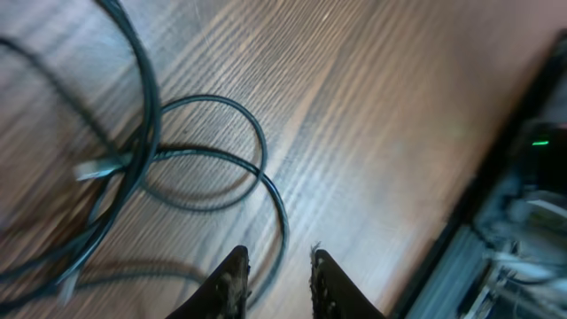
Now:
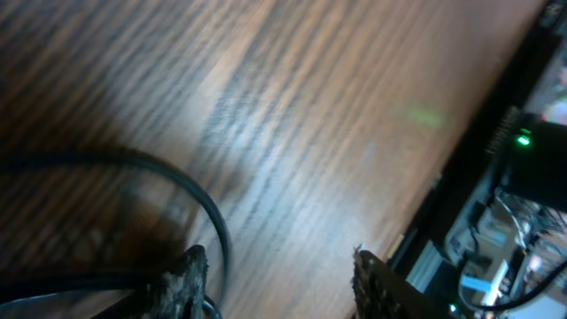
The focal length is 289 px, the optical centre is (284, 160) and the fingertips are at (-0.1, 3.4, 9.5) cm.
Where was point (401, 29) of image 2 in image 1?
[410, 72]
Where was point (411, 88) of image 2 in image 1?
[427, 107]
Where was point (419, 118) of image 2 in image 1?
[440, 129]
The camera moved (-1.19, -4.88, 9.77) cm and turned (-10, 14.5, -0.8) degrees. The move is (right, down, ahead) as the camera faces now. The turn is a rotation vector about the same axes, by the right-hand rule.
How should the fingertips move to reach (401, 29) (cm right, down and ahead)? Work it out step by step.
Match in image 1: (410, 72)
Lens distortion: small
Without the rotation = (410, 72) rotated by (10, -14.5, 0.8) degrees = (337, 24)
Disparity in x = 337 - 401 = -64 px
Pixels from centre = 337 - 284 = 53 px
Depth = (focal length × move right - pixels from centre × move ahead) / disparity = (289 × (-1.19) - 53 × 9.77) / (-64) = (-343.91 - 517.81) / (-64) = -861.72 / (-64) = 13.5 cm
Right of the camera = (x - centre x) × depth / focal length = (401 - 284) × 13.5 / 289 = 5.5 cm
Down from the camera = (y - centre y) × depth / focal length = (29 - 160) × 13.5 / 289 = -6.1 cm
From the fingertips = (right, down, depth) - fingertips = (5.5, -6.1, 13.5) - (-0.1, 3.4, 9.5) = (5.6, -9.5, 4.0) cm
Would the fingertips close on that exact spot? no
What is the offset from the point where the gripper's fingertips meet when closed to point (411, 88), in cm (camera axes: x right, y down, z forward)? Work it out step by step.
Match in image 1: (427, 107)
Lens distortion: small
Without the rotation = (427, 107) rotated by (10, -14.5, 0.8) degrees = (350, 61)
Disparity in x = 350 - 411 = -61 px
Pixels from centre = 350 - 284 = 66 px
Depth = (focal length × move right - pixels from centre × move ahead) / disparity = (289 × (-1.19) - 66 × 9.77) / (-61) = (-343.91 - 644.82) / (-61) = -988.73 / (-61) = 16.2 cm
Right of the camera = (x - centre x) × depth / focal length = (411 - 284) × 16.2 / 289 = 7.1 cm
Down from the camera = (y - centre y) × depth / focal length = (88 - 160) × 16.2 / 289 = -4.0 cm
From the fingertips = (right, down, depth) - fingertips = (7.1, -4.0, 16.2) - (-0.1, 3.4, 9.5) = (7.2, -7.4, 6.7) cm
Would the fingertips close on that exact spot? no
